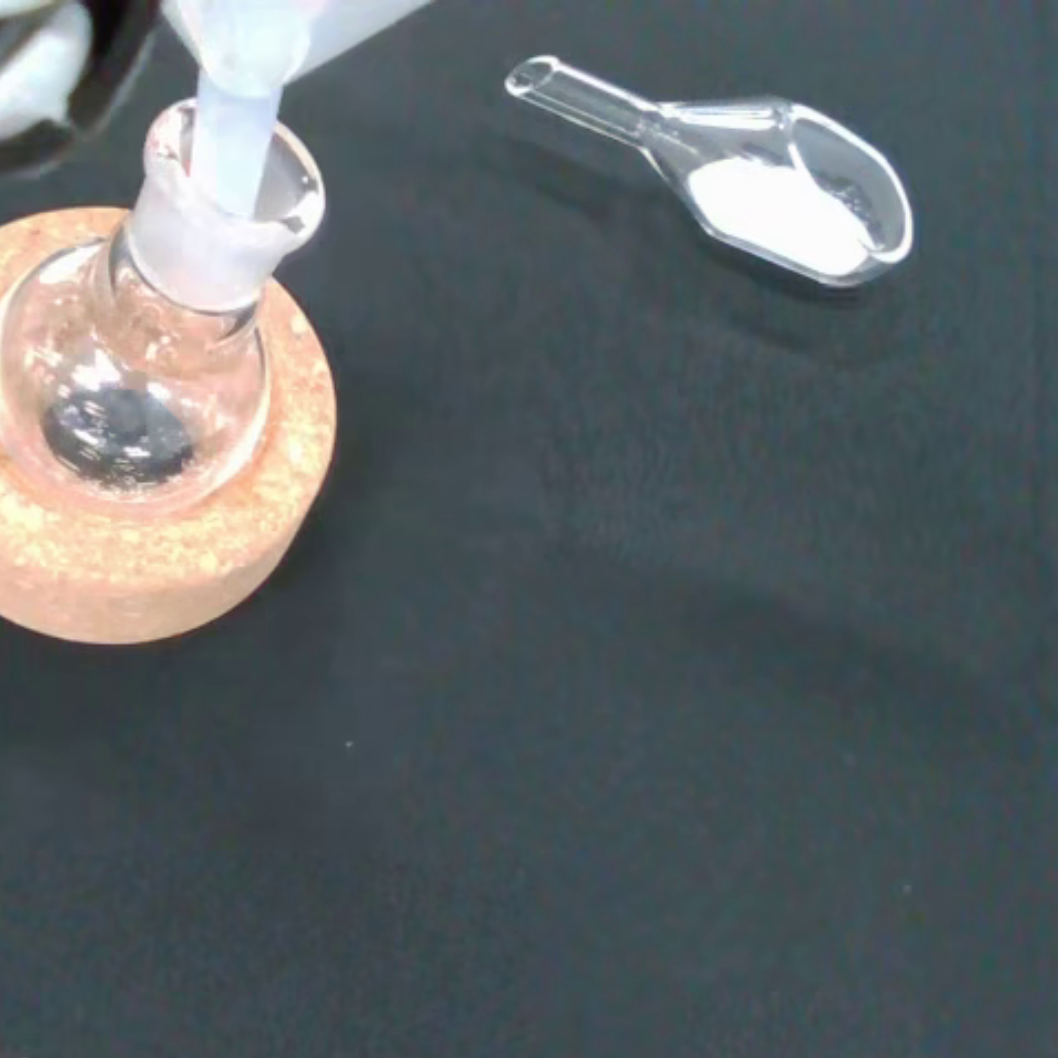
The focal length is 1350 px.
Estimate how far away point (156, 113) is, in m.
0.303
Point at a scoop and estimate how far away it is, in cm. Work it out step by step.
Pixel: (780, 182)
Edges: (517, 67), (911, 238)
Size in pixels = √((911 − 517)² + (238 − 67)²) = 430 px
True size ≈ 10.5 cm
Distance from the camera = focal length × true size ÷ size in pixels = 1350 × 10.5 ÷ 430 = 33.0 cm
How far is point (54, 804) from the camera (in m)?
0.241
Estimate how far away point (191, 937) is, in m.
0.239
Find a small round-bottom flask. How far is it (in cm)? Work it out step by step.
Pixel: (125, 386)
Edges: (25, 274), (259, 339)
Size in pixels = √((259 − 25)² + (339 − 274)²) = 243 px
True size ≈ 4.1 cm
Distance from the camera = focal length × true size ÷ size in pixels = 1350 × 4.1 ÷ 243 = 22.8 cm
